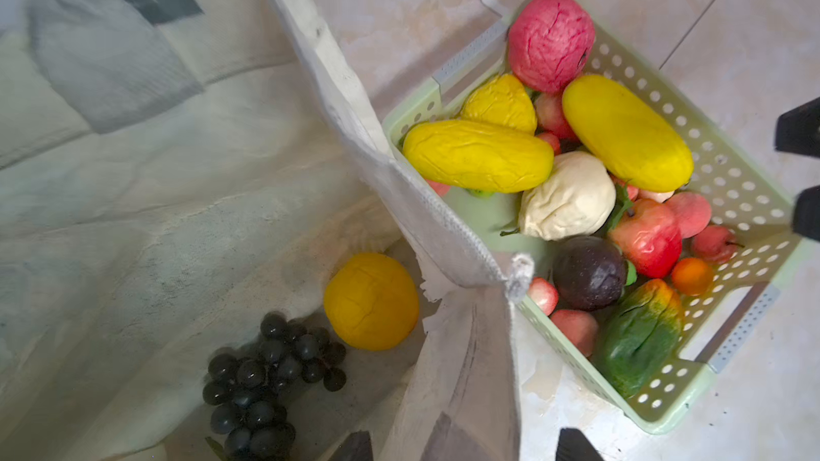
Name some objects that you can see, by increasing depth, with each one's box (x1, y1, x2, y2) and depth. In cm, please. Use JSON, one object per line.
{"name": "orange fruit", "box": [324, 253, 419, 351], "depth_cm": 25.3}
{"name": "green papaya", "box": [593, 279, 683, 398], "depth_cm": 25.9}
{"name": "yellow mango", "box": [402, 119, 554, 193], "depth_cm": 26.0}
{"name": "yellow mango", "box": [563, 75, 693, 192], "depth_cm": 26.9}
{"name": "pink peach", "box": [550, 309, 599, 357], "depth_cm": 28.1}
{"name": "light green plastic basket", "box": [382, 21, 800, 434], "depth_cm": 29.5}
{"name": "yellow mango", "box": [460, 74, 537, 135], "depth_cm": 29.6}
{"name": "orange fruit", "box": [671, 257, 714, 296], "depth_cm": 30.5}
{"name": "pink peach", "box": [665, 191, 712, 238], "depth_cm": 30.8}

